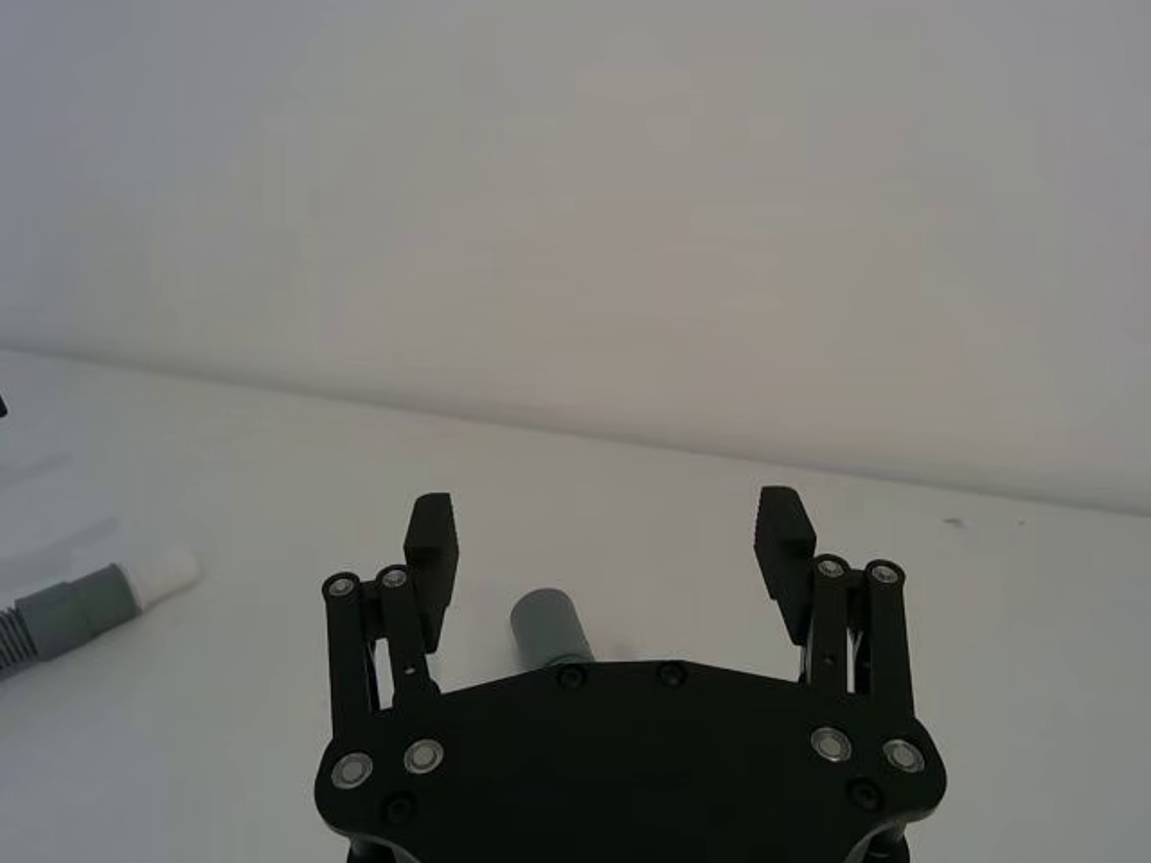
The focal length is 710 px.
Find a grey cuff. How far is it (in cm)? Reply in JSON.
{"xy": [547, 631], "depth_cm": 26.9}
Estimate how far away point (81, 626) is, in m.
0.28
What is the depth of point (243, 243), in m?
0.45
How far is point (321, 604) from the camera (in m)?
0.31
